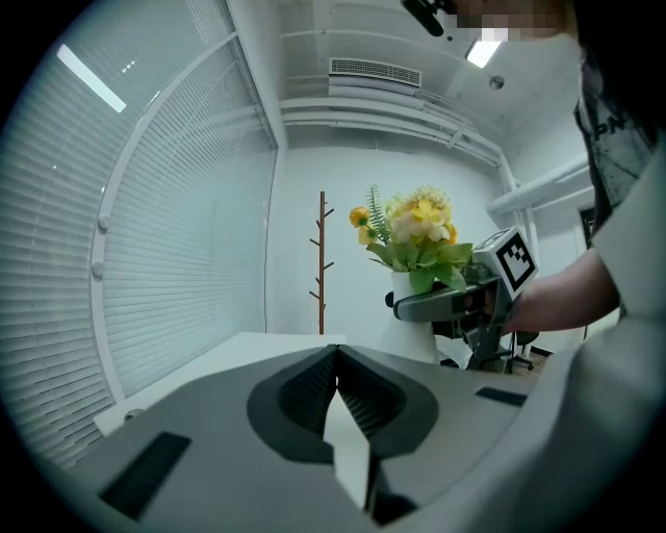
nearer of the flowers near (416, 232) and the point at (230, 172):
The flowers near (416, 232)
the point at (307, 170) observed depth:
5.0 feet
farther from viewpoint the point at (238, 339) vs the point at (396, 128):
The point at (396, 128)
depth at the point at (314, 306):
4.7 feet
